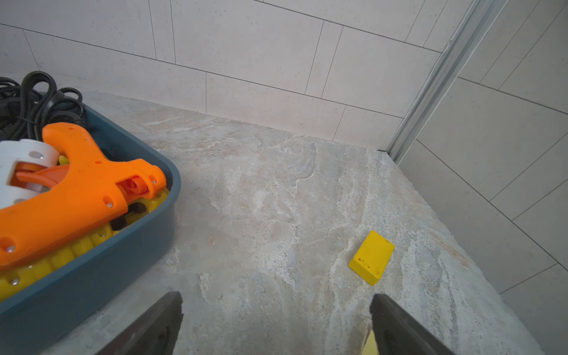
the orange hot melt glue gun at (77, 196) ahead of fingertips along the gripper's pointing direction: 0.050m
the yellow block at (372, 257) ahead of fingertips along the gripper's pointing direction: 0.105m
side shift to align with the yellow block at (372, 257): right by 0.107m
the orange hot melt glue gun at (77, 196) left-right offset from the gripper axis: left by 0.130m
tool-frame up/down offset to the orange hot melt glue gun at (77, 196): up by 0.025m
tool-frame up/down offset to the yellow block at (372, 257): down by 0.077m
